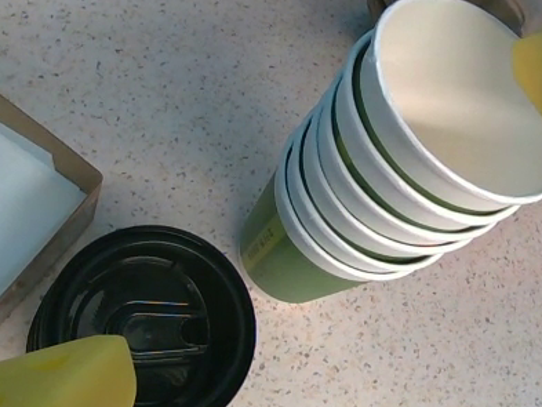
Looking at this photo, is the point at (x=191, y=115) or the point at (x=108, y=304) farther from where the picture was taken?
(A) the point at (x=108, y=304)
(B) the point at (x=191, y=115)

(B)

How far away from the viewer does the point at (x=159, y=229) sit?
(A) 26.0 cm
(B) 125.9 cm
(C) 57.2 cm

(A)

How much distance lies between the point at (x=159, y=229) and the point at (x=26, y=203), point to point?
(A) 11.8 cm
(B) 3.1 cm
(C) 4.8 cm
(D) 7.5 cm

(D)

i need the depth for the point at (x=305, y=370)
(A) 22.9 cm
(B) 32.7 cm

(B)

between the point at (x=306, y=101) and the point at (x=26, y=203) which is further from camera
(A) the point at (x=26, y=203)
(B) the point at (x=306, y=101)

(B)

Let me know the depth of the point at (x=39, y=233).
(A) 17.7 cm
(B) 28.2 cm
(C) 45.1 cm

(B)

